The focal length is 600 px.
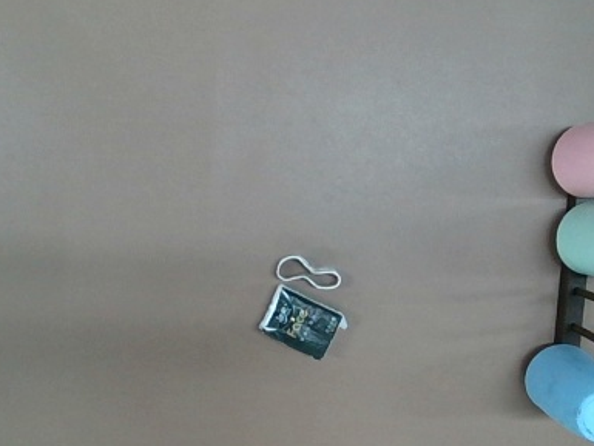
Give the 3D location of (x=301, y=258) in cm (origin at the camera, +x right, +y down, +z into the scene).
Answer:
(0.5, 3.9, 64.5)

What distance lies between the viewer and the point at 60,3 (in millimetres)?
628

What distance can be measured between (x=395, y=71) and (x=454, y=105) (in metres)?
0.07

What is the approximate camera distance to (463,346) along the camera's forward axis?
655mm

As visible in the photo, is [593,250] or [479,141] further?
[479,141]

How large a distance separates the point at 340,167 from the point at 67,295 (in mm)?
327

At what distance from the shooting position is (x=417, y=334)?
25.75 inches

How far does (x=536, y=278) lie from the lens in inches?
25.53

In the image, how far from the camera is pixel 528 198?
642 millimetres

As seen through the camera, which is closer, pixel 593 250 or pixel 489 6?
pixel 593 250

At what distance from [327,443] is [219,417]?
0.412ft

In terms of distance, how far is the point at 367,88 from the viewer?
634mm

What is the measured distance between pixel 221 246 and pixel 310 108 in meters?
0.17

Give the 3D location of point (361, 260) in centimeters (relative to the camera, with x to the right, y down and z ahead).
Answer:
(7.1, 4.1, 64.8)

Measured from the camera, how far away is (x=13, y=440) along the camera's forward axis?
662mm

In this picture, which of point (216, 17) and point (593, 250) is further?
point (216, 17)

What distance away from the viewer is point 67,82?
634mm

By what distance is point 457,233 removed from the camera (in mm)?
645

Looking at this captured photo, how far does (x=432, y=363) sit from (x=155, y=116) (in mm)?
403

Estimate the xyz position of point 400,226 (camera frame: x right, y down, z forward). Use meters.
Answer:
(0.112, 0.004, 0.645)

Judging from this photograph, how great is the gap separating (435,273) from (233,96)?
0.945 ft
